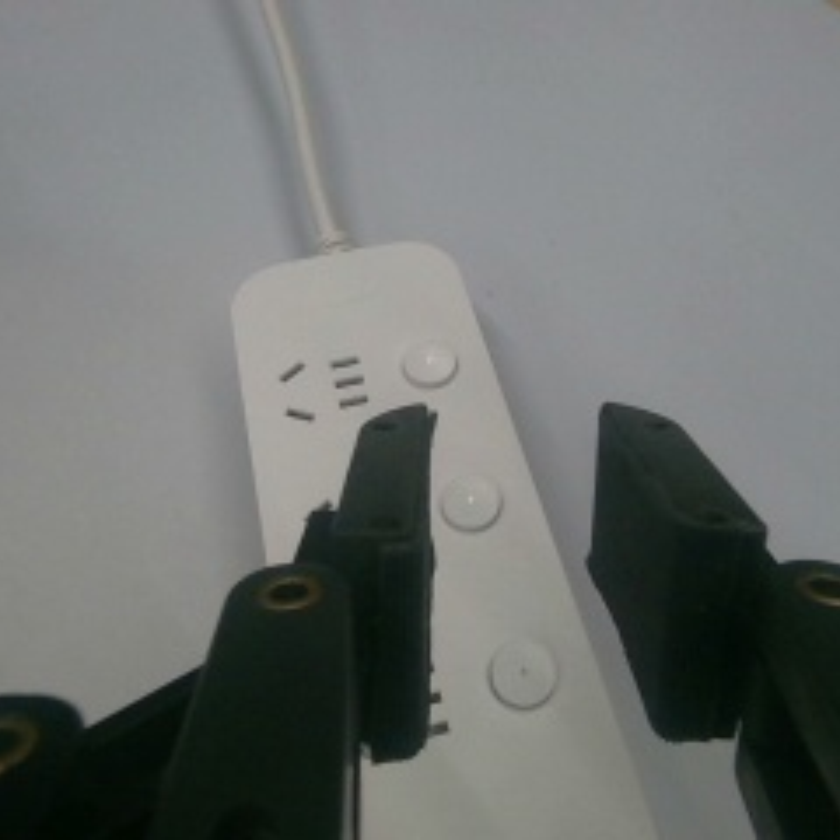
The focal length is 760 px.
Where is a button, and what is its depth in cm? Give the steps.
Pixel: (523, 666)
Edge pixels: (491, 675), (558, 675)
Size in pixels = 558 − 491 = 67 px
True size ≈ 1.4 cm
Distance = focal length × true size ÷ size in pixels = 760 × 1.4 ÷ 67 = 15.9 cm
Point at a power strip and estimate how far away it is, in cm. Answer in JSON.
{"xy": [358, 341], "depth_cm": 20.7}
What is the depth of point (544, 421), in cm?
23.1
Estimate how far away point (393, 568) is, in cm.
7.6
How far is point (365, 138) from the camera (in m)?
0.294
